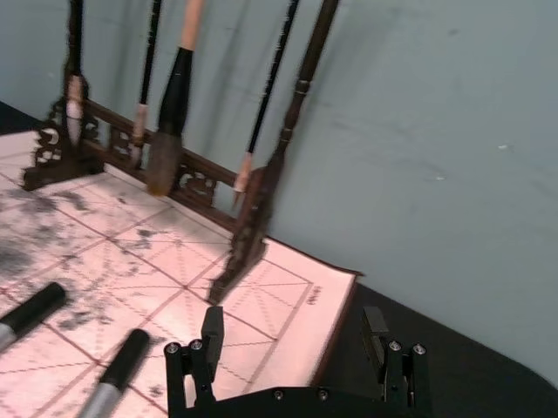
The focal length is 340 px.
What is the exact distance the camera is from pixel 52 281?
286 mm

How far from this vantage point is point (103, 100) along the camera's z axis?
0.49 metres

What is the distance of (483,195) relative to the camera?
13.77 inches

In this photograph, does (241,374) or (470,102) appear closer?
(241,374)

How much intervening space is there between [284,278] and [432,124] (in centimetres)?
22.4

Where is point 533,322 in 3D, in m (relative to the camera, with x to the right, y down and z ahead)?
(0.279, 0.124, 0.370)

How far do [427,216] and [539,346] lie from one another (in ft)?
0.62

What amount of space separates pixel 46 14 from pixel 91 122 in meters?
0.22

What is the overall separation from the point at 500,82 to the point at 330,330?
0.28 m

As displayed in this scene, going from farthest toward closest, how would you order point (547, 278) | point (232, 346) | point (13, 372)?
1. point (547, 278)
2. point (232, 346)
3. point (13, 372)

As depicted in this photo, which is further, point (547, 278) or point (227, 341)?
point (547, 278)

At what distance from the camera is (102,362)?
9.49 inches

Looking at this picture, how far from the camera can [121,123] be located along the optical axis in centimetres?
35.7

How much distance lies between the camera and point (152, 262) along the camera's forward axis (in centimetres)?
34.0

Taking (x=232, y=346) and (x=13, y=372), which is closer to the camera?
(x=13, y=372)

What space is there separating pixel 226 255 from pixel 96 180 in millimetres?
201

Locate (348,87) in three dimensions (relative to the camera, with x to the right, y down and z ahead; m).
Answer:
(0.076, -0.130, 0.366)

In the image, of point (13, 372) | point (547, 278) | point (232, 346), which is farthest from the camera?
point (547, 278)

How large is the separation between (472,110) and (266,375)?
30.7 cm

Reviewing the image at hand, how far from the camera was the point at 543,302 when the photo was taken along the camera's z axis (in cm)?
36.0

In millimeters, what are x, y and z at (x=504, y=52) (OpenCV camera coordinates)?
(205, -142, 307)

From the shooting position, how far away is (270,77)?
26.6 cm

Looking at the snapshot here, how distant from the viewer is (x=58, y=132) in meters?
0.38
